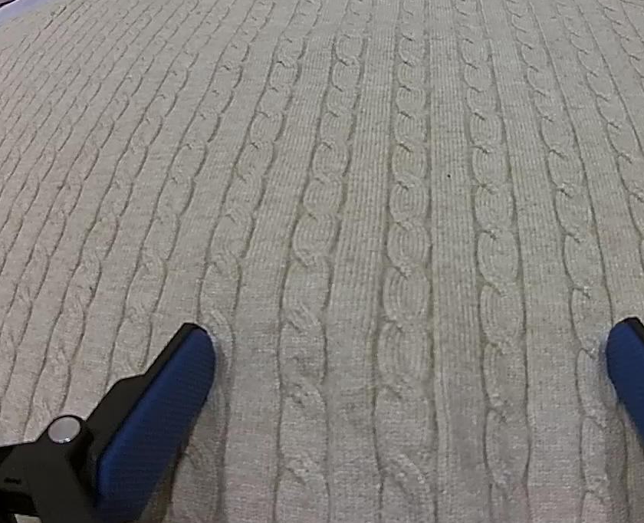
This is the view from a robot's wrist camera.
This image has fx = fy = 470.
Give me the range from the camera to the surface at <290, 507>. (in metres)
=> 0.098 m.
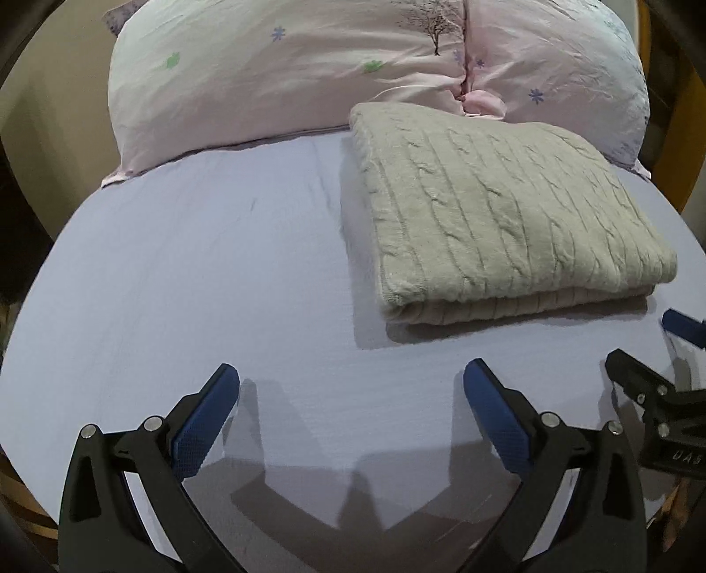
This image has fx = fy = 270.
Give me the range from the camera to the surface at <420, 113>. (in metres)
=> 0.162 m.
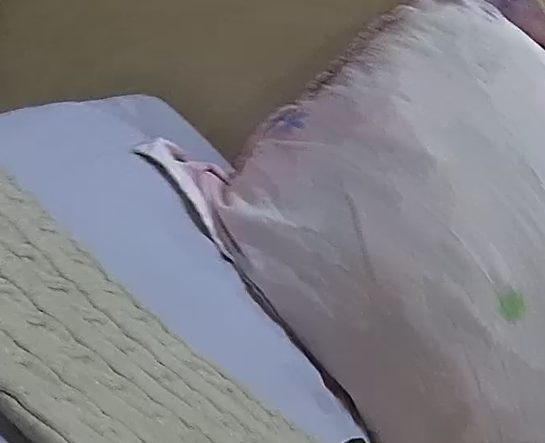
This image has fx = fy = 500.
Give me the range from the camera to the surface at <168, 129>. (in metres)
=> 0.417 m.
